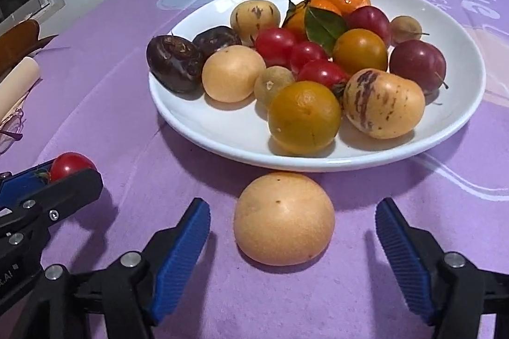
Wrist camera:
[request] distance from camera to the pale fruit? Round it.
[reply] around 11 cm
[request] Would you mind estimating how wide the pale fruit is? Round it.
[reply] around 5 cm
